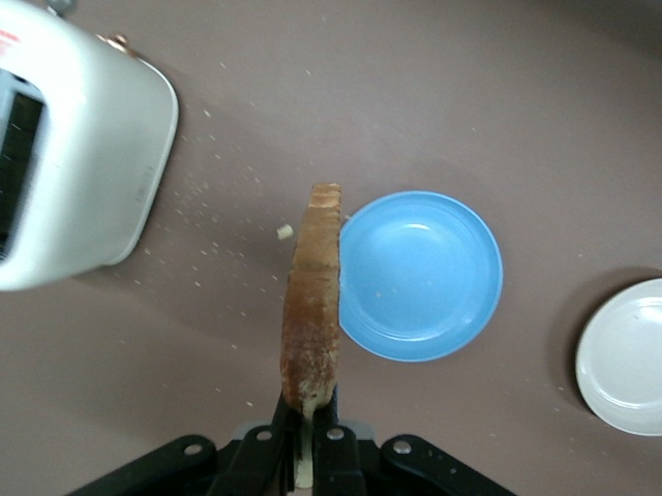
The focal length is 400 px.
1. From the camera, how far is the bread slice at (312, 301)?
13.8 centimeters
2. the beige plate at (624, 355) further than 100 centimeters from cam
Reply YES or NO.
NO
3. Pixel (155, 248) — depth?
47.4 centimeters
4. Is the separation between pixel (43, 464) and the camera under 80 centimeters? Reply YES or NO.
YES
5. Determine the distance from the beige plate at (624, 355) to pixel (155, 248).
58.3 centimeters
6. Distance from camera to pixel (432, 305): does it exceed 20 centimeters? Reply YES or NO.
YES
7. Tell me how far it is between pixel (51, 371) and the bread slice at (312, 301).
52.7 centimeters
